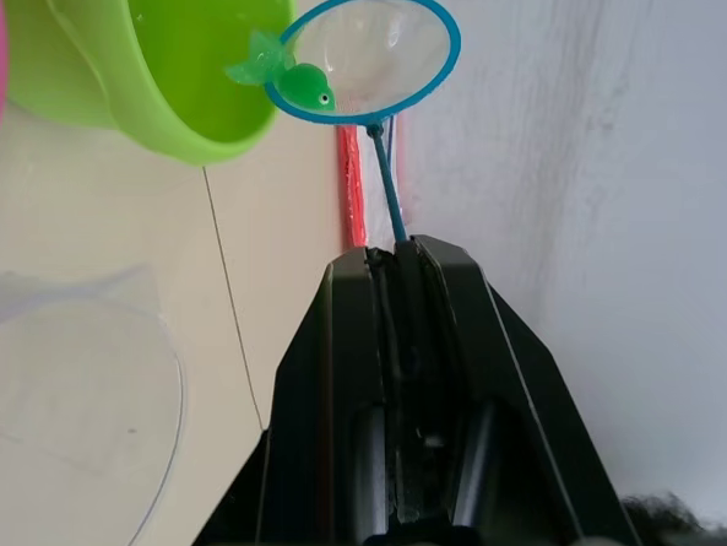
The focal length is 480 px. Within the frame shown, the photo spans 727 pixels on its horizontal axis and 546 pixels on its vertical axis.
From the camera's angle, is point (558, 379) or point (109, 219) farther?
point (109, 219)

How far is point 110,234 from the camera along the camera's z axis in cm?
23.9

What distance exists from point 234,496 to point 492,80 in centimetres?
68.1

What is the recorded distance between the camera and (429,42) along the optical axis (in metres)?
0.173

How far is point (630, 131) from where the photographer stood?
591 millimetres

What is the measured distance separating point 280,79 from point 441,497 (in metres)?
0.158

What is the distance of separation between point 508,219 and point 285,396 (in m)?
0.725

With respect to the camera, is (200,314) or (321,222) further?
(321,222)

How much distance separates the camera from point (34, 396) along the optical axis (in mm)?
214

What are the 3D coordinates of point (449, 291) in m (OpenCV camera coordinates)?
(0.012, 0.003, 0.069)

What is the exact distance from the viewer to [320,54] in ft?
0.584

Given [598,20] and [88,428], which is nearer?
[88,428]

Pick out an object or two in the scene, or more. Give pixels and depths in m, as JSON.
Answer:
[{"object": "green fish", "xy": [294, 84], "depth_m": 0.175}]

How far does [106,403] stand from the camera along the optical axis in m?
0.247

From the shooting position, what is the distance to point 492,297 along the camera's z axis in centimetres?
7.0

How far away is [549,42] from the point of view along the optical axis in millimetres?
597

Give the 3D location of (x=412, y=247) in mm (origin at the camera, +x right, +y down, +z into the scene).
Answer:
(9, -5, 85)

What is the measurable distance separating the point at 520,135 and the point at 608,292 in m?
0.267
